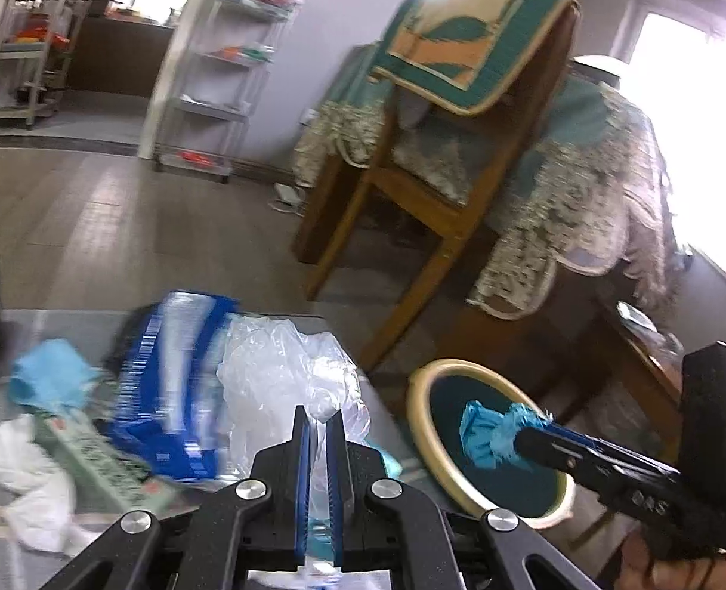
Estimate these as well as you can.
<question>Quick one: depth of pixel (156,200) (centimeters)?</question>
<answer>approximately 108.5 centimeters</answer>
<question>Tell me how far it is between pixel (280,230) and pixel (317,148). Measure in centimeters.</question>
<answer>approximately 38.7 centimeters</answer>
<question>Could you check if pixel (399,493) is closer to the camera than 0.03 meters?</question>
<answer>no</answer>
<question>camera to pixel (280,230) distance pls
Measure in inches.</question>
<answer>approximately 50.7 inches</answer>
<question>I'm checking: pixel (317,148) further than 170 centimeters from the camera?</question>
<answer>no</answer>
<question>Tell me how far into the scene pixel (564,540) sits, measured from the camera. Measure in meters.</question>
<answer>approximately 0.621 meters</answer>
